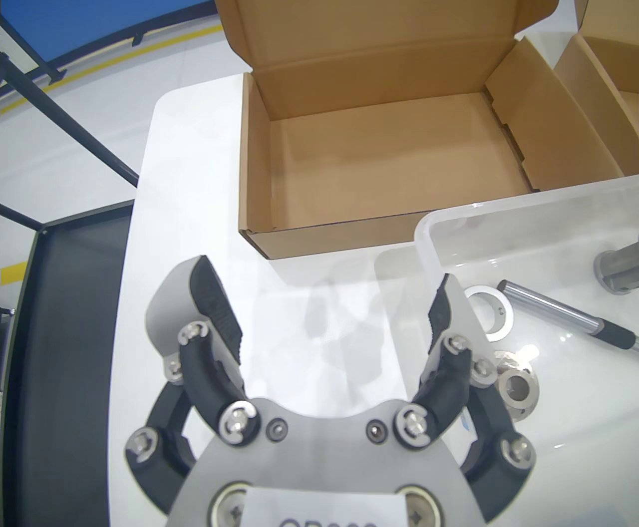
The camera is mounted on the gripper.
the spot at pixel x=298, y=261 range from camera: 24.7 cm.
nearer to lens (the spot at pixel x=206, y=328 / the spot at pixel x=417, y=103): The spot at pixel x=206, y=328.
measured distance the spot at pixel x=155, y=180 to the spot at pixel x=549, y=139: 46.3 cm.
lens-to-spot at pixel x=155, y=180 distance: 30.8 cm.
